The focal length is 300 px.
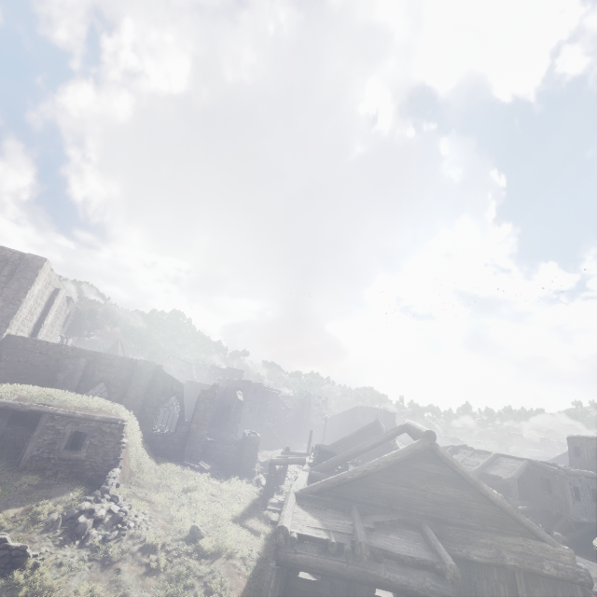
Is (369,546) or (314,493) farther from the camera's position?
(314,493)

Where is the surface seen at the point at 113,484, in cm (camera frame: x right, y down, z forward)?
(-839, 844, 1353)

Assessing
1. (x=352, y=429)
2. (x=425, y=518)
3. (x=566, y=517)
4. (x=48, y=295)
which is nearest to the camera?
(x=425, y=518)

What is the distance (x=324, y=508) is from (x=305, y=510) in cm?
72

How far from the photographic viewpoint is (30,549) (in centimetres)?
932

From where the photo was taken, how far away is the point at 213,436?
29672 millimetres

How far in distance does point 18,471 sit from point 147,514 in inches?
242

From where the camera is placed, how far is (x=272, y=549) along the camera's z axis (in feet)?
44.2

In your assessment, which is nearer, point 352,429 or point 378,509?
point 378,509

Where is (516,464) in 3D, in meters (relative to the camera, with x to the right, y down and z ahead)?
(17.68, 13.44, 24.23)

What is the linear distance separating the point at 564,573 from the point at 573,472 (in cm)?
1888

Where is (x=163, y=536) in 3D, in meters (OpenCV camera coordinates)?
(-5.46, 9.66, 12.09)

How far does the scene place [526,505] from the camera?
877 inches

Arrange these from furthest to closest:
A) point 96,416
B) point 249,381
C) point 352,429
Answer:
point 352,429
point 249,381
point 96,416

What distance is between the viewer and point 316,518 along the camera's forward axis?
366 inches

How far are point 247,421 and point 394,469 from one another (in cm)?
4196

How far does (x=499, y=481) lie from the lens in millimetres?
23375

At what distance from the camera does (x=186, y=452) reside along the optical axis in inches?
924

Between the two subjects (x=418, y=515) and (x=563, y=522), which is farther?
(x=563, y=522)

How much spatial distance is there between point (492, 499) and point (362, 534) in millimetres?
4880

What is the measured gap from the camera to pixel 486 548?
374 inches

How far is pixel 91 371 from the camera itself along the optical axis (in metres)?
22.5

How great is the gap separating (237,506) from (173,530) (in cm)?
510
